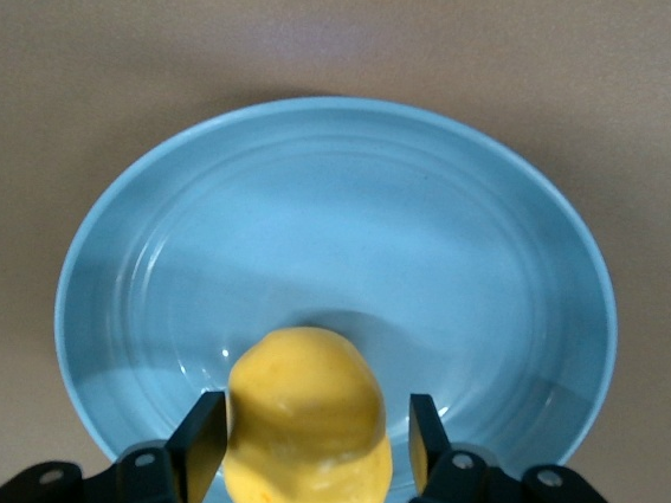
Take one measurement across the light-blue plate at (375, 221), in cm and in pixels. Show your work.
Actual span ≈ 18.3 cm
Edges: (77, 232), (611, 375)
Span in pixels = √((611 − 77)² + (375 − 232)²) = 553 px
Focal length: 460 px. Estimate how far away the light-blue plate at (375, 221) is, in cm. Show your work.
Distance = focal length × actual span / span in pixels = 460 × 18.3 / 553 = 15.2 cm
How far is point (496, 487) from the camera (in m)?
0.108
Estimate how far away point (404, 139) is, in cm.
14.2
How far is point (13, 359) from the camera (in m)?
0.190
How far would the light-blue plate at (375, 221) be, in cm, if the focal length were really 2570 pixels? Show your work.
Distance = focal length × actual span / span in pixels = 2570 × 18.3 / 553 = 85.0 cm
